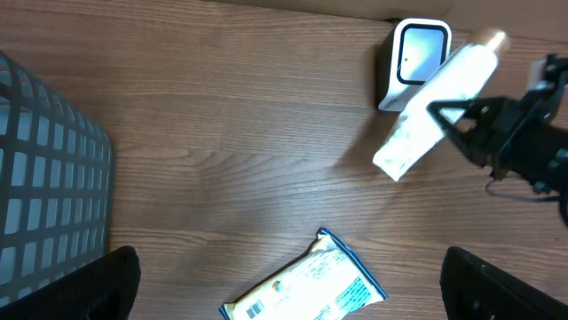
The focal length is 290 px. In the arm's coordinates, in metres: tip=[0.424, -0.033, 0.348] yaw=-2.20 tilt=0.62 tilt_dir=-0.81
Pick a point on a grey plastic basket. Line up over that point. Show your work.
Grey plastic basket: at (56, 147)
Going straight down, the gripper lands at: (256, 217)
Error right in the image ≈ -0.192 m
Error up in the image ≈ 0.070 m
Image right, in the arm's axes = (cos(yaw), sin(yaw)) = (cos(-2.20), sin(-2.20)) = (-0.589, -0.808)
Image up, in the arm's axes = (-sin(yaw), cos(yaw)) = (0.808, -0.589)
Move = error right · image right + error up · image up = -0.192 · (-0.589, -0.808) + 0.070 · (0.808, -0.589) = (0.170, 0.114) m
New position = tip + move = (0.424, -0.033) + (0.170, 0.114) = (0.594, 0.081) m
Length of the move = √(0.170² + 0.114²) = 0.205 m
Lined up already (within 0.02 m)? 0.205 ≥ 0.02, so no
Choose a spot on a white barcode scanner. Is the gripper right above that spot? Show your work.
White barcode scanner: at (414, 48)
Going straight down, the gripper lands at: (256, 217)
Error right in the image ≈ 0.222 m
Error up in the image ≈ 0.244 m
Image right, in the arm's axes = (cos(yaw), sin(yaw)) = (cos(-2.20), sin(-2.20)) = (-0.589, -0.808)
Image up, in the arm's axes = (-sin(yaw), cos(yaw)) = (0.808, -0.589)
Move = error right · image right + error up · image up = 0.222 · (-0.589, -0.808) + 0.244 · (0.808, -0.589) = (0.066, -0.323) m
New position = tip + move = (0.424, -0.033) + (0.066, -0.323) = (0.490, -0.356) m
Length of the move = √(0.066² + (-0.323)²) = 0.330 m
Lined up (within 0.02 m)? 0.330 ≥ 0.02, so no
